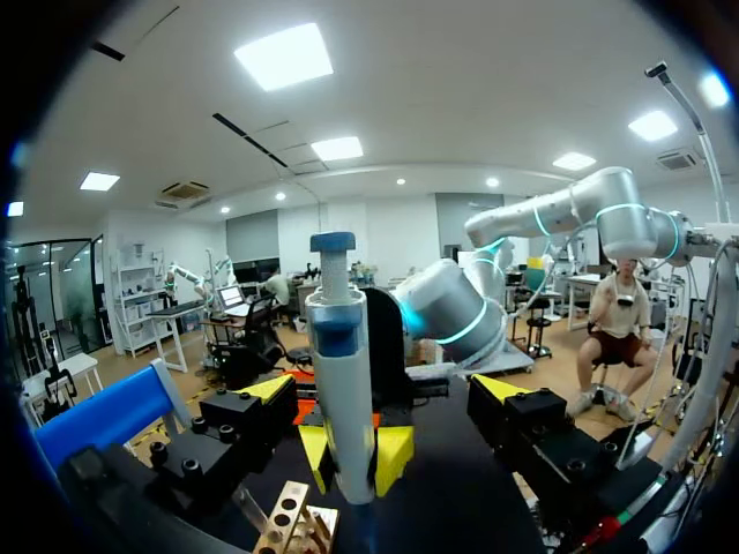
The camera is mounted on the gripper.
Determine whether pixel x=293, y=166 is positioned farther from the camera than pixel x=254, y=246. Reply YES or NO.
NO.
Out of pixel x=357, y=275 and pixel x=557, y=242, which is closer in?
The closer one is pixel x=357, y=275.
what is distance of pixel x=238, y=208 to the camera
Estimated at 4.54m.
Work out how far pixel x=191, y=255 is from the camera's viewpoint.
About 4.25m from the camera.
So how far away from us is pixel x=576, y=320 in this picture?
Around 3.13m.
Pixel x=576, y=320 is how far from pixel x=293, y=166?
Roughly 5.21m.
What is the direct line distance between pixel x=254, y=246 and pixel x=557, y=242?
Looks like 7.47m.
